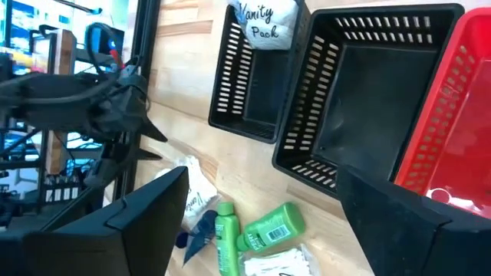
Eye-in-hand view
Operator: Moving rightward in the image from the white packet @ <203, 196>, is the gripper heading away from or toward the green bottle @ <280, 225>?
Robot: Toward
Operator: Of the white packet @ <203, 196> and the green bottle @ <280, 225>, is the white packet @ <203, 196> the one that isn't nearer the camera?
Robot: Yes
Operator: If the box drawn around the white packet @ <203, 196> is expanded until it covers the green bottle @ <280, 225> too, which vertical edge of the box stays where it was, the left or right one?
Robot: Left
